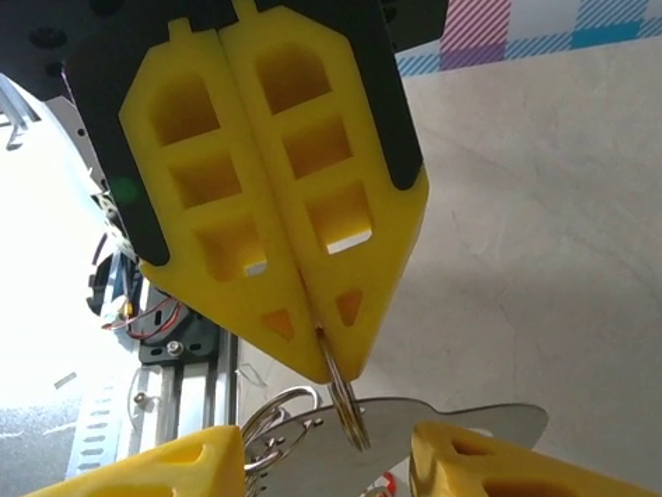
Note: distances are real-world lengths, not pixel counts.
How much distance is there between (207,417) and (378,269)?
0.389 metres

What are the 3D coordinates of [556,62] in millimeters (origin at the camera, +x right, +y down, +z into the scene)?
(270, -223, 663)

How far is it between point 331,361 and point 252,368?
383 millimetres

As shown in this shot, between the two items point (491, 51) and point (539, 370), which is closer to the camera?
point (539, 370)

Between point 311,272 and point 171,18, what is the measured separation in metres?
0.047

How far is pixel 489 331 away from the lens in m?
0.458

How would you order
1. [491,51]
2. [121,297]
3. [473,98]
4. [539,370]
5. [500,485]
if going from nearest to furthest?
1. [500,485]
2. [539,370]
3. [121,297]
4. [473,98]
5. [491,51]

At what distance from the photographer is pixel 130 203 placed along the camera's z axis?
89 mm

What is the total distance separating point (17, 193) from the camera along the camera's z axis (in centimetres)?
64.1

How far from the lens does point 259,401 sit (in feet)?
1.454

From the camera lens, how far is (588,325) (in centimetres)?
44.9

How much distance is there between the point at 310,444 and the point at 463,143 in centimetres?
53.3

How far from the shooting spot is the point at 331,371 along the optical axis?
0.093m

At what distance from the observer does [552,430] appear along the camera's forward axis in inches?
15.85

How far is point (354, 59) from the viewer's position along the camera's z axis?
0.087 meters

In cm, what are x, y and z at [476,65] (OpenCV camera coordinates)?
(19.7, -24.8, 74.7)

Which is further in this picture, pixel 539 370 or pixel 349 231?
pixel 539 370

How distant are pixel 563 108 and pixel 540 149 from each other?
7.2 cm

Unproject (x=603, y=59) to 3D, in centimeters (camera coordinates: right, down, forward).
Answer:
(32.4, -22.4, 65.5)

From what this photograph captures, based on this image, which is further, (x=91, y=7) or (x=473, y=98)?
(x=473, y=98)

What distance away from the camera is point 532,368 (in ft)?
1.421

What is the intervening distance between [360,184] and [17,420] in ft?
1.589

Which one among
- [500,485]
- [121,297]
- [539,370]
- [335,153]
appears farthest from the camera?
[121,297]
